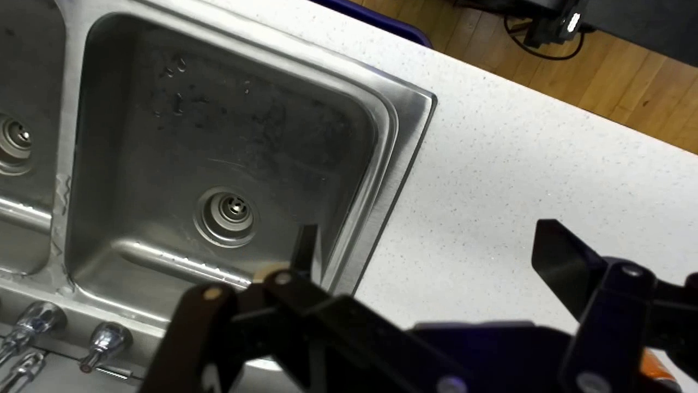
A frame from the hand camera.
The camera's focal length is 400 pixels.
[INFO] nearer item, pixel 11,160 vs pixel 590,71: Pixel 11,160.
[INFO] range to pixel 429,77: 45.0 centimeters.
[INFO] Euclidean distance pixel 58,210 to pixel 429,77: 52.4 centimeters.
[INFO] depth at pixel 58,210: 54.5 centimeters.
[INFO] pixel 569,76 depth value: 126.4 centimeters.
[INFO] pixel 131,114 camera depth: 59.8 centimeters.
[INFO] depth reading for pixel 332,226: 58.9 centimeters.
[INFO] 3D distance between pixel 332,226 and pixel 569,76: 107.0 centimeters.
